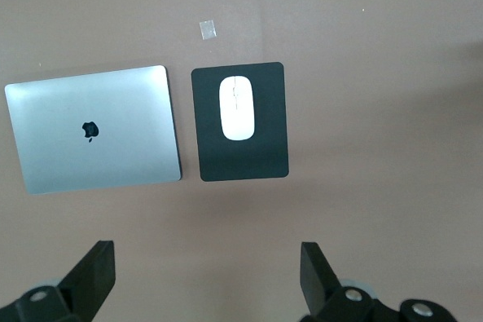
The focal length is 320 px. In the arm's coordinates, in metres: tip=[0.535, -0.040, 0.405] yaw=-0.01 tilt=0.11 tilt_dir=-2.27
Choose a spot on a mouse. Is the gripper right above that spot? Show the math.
Mouse: at (237, 108)
Going straight down, the gripper lands at: (238, 124)
Gap right in the picture: about -0.002 m
Gap up in the picture: about 0.028 m
Picture right, in the arm's axes = (cos(yaw), sin(yaw)) = (cos(-0.01), sin(-0.01)) = (1.000, -0.010)
Picture up, in the arm's axes = (-sin(yaw), cos(yaw)) = (0.010, 1.000)
Move = gap right * picture right + gap up * picture up = -0.002 * (1.000, -0.010) + 0.028 * (0.010, 1.000) = (-0.002, 0.028) m
Goal = tip + move = (0.535, -0.040) + (-0.002, 0.028) = (0.533, -0.012) m
Length of the move = sqrt((-0.002)^2 + 0.028^2) = 0.028 m
Lined up (within 0.02 m)? 0.028 >= 0.02, so no
